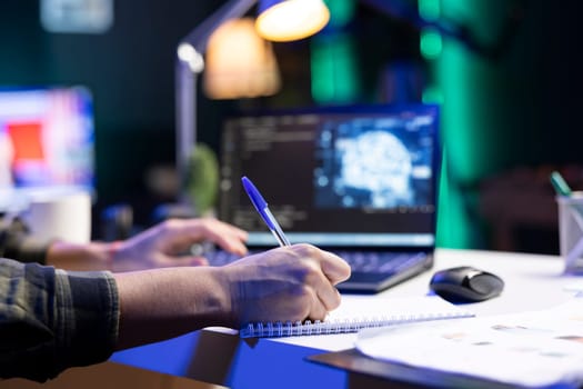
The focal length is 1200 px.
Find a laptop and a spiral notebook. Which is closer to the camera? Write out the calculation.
Laptop: at (340, 185), depth ≈ 173.7 cm
Spiral notebook: at (361, 316), depth ≈ 125.0 cm
Compare the depths: 125.0 < 173.7
Closer: spiral notebook
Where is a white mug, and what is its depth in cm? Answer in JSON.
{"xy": [60, 215], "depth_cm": 184.8}
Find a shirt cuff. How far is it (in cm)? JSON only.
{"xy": [87, 317], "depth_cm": 115.8}
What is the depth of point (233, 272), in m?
1.22
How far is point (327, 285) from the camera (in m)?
1.23
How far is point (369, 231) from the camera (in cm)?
170.5
